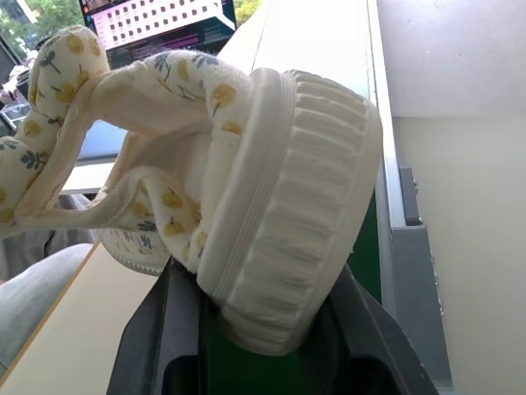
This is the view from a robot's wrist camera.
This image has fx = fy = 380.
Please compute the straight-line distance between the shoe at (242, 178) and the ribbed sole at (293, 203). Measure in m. 0.009 m
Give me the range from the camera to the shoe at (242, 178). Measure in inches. 2.4 in
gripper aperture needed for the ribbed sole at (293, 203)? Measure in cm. 2.4 cm
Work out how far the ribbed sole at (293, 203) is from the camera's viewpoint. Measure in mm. 61 mm
